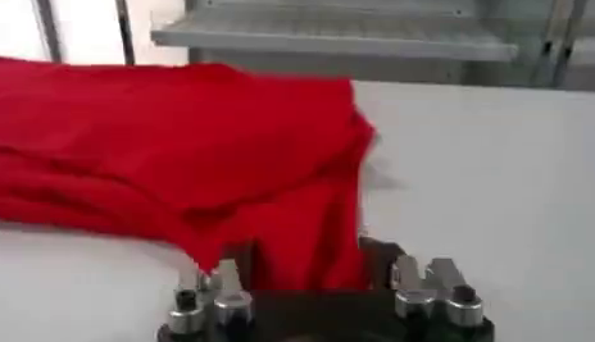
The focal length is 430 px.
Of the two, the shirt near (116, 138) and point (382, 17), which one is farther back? point (382, 17)
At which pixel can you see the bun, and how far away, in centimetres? I can't tell, because I don't see any bun.
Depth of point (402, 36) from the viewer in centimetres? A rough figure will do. 105 cm
